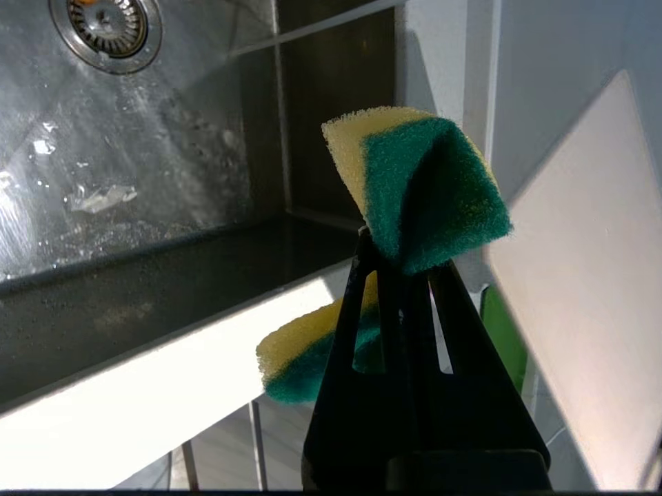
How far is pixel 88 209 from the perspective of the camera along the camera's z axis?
519 mm

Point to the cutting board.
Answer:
(600, 296)

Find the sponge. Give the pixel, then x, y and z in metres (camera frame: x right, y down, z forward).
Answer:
[426,186], at (0.023, -0.015, 0.107)

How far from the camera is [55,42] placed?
48.3 cm

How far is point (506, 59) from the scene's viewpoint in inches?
25.15

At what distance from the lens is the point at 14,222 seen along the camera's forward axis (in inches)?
18.63

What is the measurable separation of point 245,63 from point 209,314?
0.39 meters

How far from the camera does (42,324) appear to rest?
0.41 meters

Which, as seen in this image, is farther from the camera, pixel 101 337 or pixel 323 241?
pixel 323 241

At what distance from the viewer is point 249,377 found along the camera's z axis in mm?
444

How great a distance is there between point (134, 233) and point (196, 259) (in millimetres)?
82

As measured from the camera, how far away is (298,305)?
19.08 inches

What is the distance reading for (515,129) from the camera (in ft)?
2.16

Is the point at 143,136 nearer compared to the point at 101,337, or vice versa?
the point at 101,337

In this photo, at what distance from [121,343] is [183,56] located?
377 mm

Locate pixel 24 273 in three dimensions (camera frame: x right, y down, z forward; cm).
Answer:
(-31.4, 2.6, 48.1)

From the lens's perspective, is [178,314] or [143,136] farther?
[143,136]

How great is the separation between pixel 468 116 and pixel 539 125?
0.11m

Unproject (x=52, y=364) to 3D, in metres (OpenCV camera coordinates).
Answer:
(-0.211, 0.089, 0.354)
